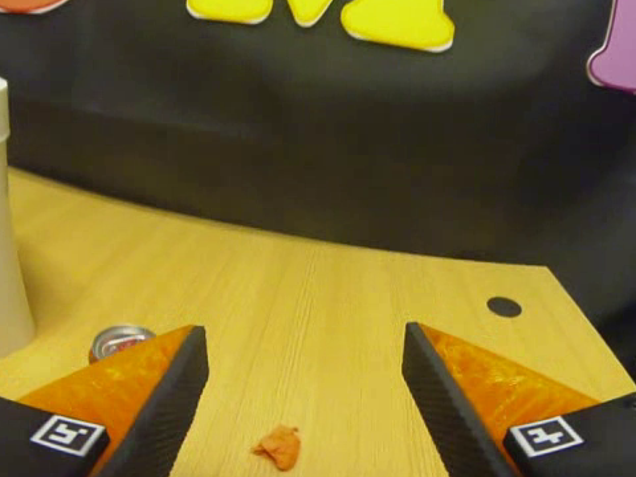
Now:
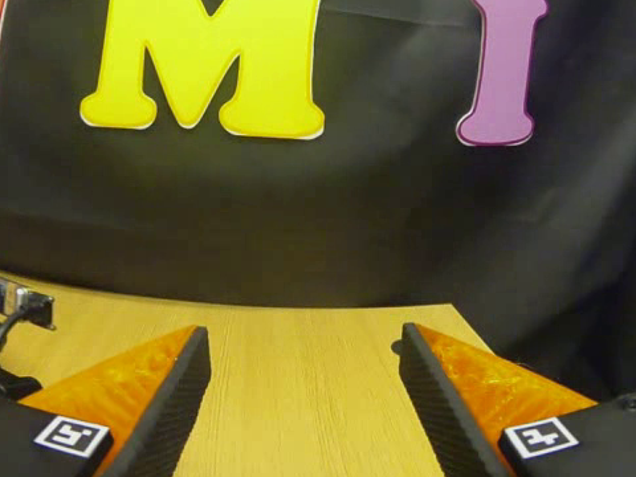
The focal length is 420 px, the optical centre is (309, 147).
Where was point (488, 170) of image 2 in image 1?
[608, 121]
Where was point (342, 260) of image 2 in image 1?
[449, 198]
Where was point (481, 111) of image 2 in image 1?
[612, 51]
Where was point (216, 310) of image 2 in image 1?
[302, 245]
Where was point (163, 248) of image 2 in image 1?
[256, 164]
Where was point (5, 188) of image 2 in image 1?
[89, 88]
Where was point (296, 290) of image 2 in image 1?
[393, 228]
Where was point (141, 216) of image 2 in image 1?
[237, 125]
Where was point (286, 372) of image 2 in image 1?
[374, 314]
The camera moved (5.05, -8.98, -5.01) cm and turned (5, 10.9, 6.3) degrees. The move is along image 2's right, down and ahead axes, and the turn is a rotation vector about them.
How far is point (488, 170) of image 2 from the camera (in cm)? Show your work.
Same point in image 1: (608, 121)
Lens distortion: too large to triangulate
Depth ≈ 65.5 cm
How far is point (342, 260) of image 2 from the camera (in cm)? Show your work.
Same point in image 1: (449, 198)
Lens distortion: too large to triangulate
Depth ≈ 67.6 cm
